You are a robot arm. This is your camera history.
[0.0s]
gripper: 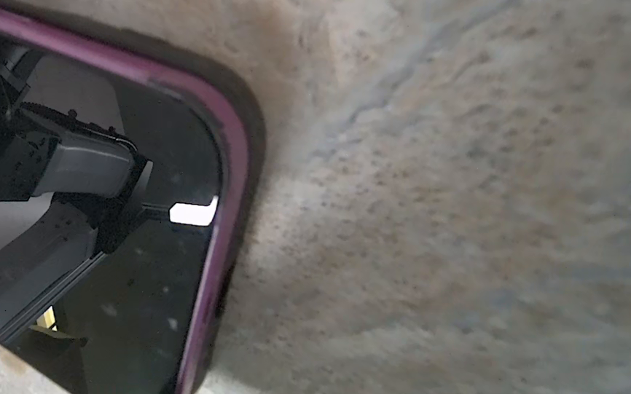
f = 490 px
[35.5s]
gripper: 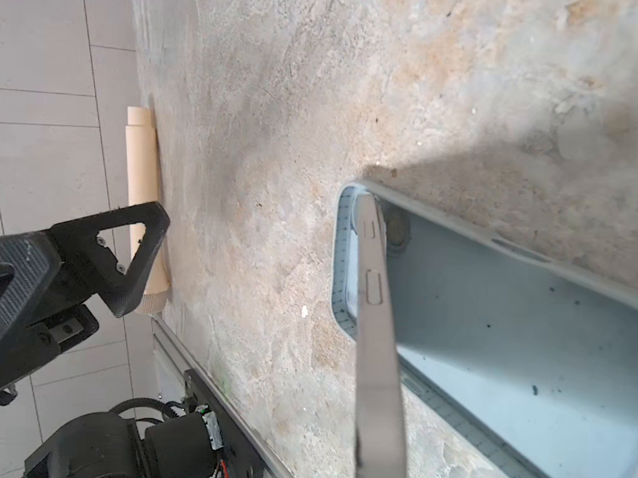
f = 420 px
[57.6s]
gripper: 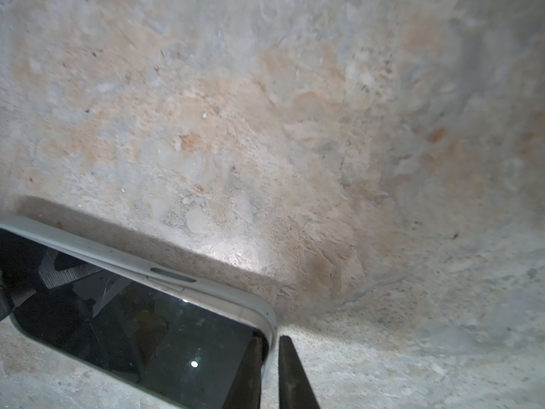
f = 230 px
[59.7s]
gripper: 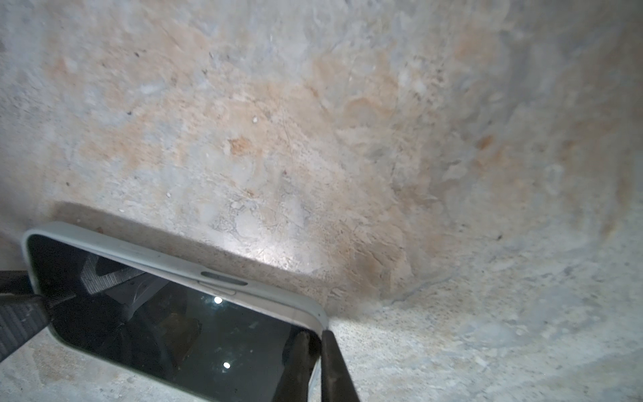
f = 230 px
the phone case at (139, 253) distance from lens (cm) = 10.4
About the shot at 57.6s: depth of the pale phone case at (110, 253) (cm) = 10.5
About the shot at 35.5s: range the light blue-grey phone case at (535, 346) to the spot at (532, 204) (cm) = 4.4
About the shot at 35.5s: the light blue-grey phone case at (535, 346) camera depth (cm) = 13.2
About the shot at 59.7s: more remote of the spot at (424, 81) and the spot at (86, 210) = spot at (86, 210)
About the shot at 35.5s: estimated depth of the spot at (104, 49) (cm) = 62.8
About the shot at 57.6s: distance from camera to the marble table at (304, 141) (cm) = 9.0
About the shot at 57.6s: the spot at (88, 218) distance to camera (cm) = 11.4
